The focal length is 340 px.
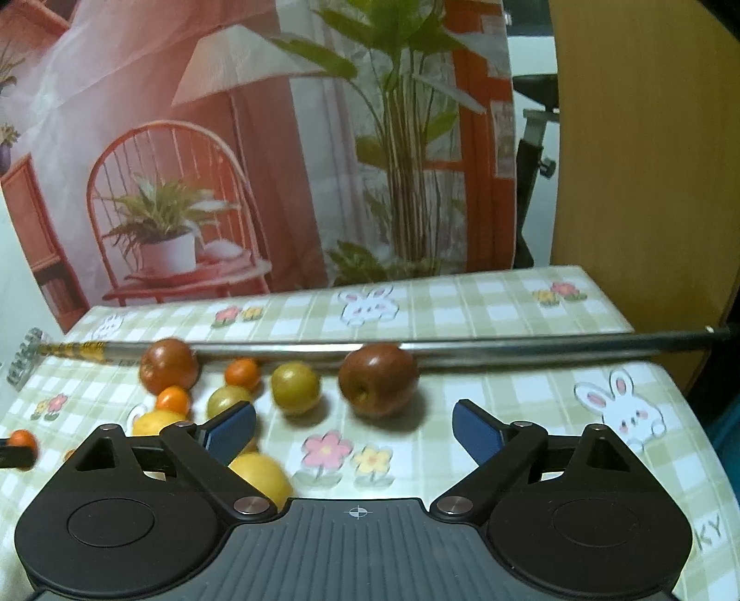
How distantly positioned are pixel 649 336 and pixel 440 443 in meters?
0.26

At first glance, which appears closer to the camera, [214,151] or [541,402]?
[541,402]

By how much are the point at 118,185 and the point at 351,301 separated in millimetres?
563

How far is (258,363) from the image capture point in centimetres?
35.3

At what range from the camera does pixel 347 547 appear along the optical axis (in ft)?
0.16

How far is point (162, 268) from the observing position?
0.68m

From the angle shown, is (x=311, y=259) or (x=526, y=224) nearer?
(x=311, y=259)

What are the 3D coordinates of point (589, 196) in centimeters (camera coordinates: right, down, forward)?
(32.6, -17.8, 37.8)

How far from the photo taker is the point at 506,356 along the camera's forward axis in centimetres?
30.1

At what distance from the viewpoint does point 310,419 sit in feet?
0.99

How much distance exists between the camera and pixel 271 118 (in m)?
0.51

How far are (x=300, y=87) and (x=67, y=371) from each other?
604mm

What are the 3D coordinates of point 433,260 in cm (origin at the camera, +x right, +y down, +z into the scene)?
(15.1, -12.6, 66.0)

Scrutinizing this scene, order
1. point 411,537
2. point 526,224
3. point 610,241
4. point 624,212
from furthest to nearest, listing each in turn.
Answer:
point 526,224, point 610,241, point 624,212, point 411,537

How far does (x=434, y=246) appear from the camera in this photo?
64.4 centimetres

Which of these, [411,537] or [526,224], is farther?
[526,224]

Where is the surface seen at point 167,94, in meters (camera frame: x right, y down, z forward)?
(-0.346, -0.420, 0.459)

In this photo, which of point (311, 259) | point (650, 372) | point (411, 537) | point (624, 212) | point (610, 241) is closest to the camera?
point (411, 537)

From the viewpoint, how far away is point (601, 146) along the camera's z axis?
1.061 ft

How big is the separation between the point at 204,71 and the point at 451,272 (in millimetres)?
609

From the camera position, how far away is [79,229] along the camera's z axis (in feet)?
1.97

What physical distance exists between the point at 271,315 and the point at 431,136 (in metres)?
0.40

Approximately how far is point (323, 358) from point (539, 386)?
20.9 cm
